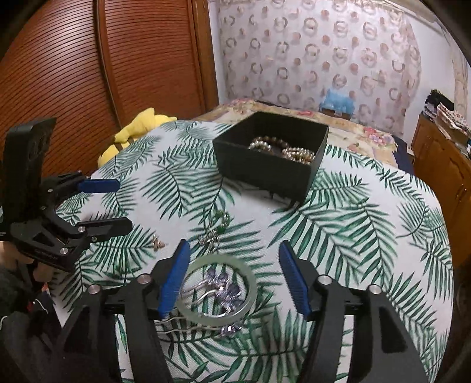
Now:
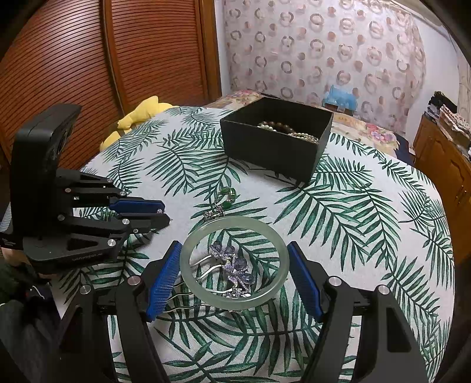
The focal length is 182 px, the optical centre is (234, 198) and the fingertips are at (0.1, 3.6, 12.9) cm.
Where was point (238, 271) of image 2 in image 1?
[232, 296]
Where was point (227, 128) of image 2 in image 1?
[220, 149]
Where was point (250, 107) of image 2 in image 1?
[245, 123]
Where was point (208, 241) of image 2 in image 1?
[202, 268]
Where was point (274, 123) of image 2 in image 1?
[269, 138]
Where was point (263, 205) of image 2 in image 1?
[257, 229]
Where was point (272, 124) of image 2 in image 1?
[267, 139]
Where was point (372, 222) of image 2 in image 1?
[368, 240]
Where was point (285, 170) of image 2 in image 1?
[280, 190]
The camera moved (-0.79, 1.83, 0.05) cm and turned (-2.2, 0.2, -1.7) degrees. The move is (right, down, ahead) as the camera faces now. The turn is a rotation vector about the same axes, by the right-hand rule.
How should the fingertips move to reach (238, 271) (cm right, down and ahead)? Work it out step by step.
Match in image 1: (232, 296)
Lens distortion: too large to triangulate
Depth by eye ≈ 14.1 cm
Right of the camera ≈ 0.4 cm
Down from the camera ≈ 5.9 cm
Offset = (right, down, depth) - fingertips = (0.4, 5.9, 14.1) - (0.1, 3.6, 12.9) = (0.3, 2.3, 1.2) cm
Would the fingertips close on that exact spot? no
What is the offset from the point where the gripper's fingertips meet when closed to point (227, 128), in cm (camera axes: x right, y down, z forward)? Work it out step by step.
Match in image 1: (220, 149)
Lens distortion: too large to triangulate
Depth by eye ≈ 22.1 cm
Right of the camera ≈ -0.9 cm
Down from the camera ≈ -9.1 cm
Offset = (right, down, depth) - fingertips = (-0.9, -9.1, 22.1) - (0.1, 3.6, 12.9) = (-1.0, -12.7, 9.2) cm
Would the fingertips close on that exact spot? no
